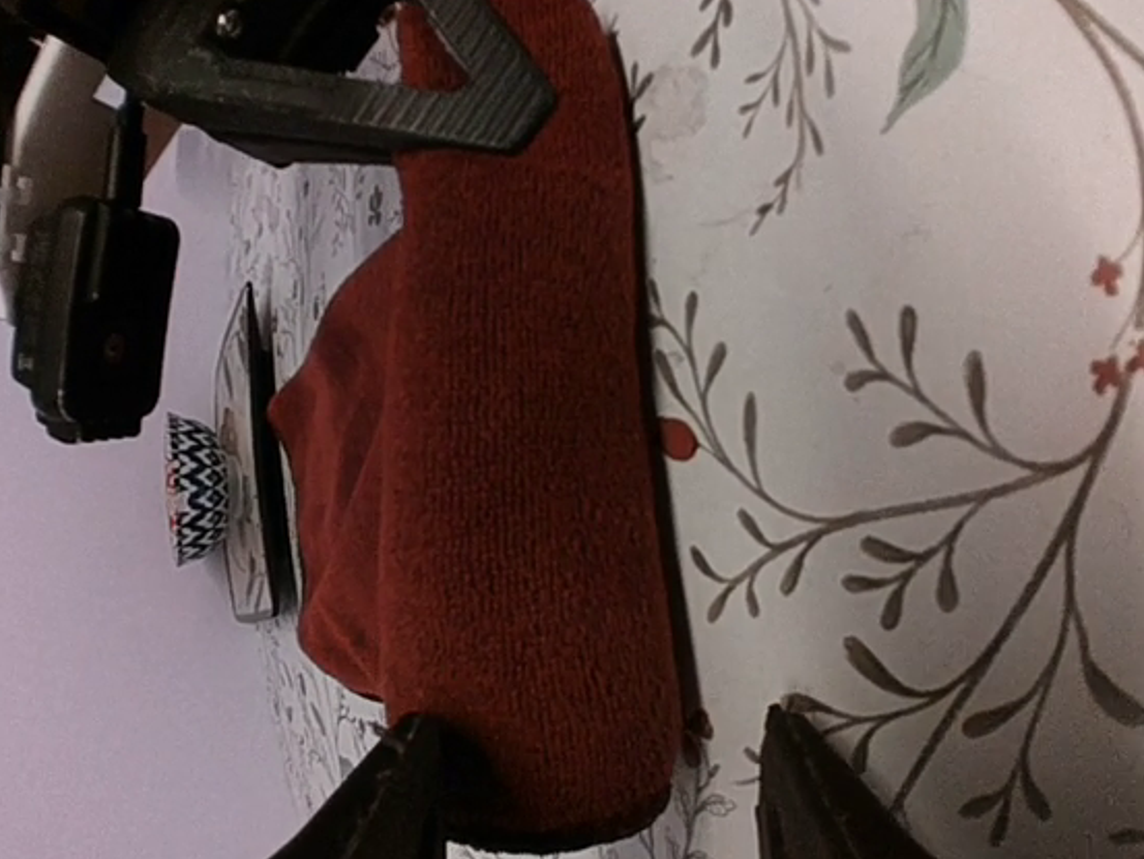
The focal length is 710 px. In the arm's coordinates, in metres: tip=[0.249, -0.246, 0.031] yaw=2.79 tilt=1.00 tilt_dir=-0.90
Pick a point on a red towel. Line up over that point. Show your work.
Red towel: at (466, 421)
Going straight down, the gripper lands at: (649, 729)
Gap right in the image: about -0.026 m
Gap up in the image: about 0.047 m
Image right, in the arm's axes = (cos(yaw), sin(yaw)) = (cos(2.79), sin(2.79)) = (-0.939, 0.344)
Image up, in the arm's axes = (-sin(yaw), cos(yaw)) = (-0.344, -0.939)
Move = gap right * image right + gap up * image up = -0.026 * (-0.939, 0.344) + 0.047 * (-0.344, -0.939) = (0.008, -0.053) m
Target = tip + move = (0.249, -0.246) + (0.008, -0.053) = (0.257, -0.299) m
Length of the move = sqrt(0.008^2 + (-0.053)^2) = 0.054 m
Lined up before moving (within 0.02 m)? 0.054 >= 0.02, so no
